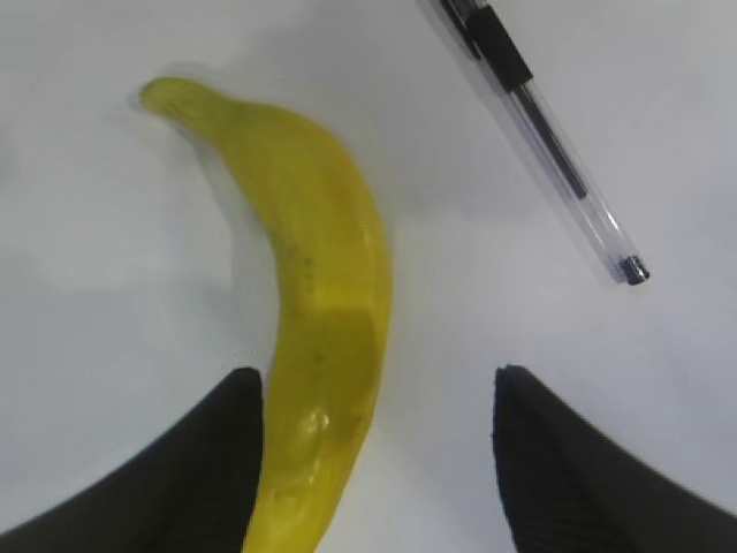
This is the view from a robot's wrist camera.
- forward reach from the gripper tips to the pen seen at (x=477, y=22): 111 mm
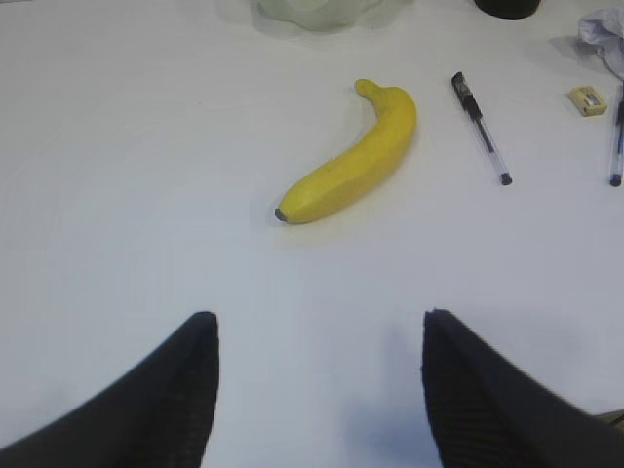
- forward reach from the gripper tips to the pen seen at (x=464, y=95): 409 mm
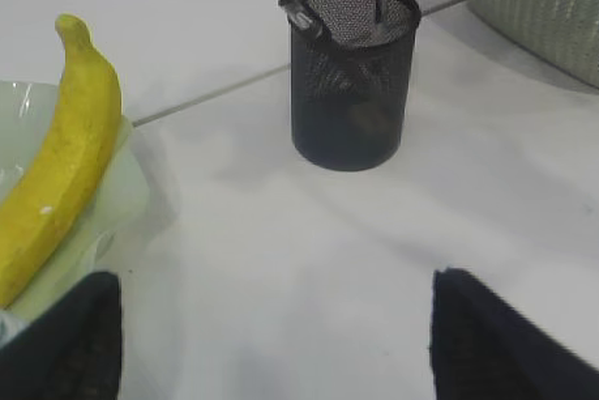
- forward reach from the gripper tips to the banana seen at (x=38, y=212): 229 mm
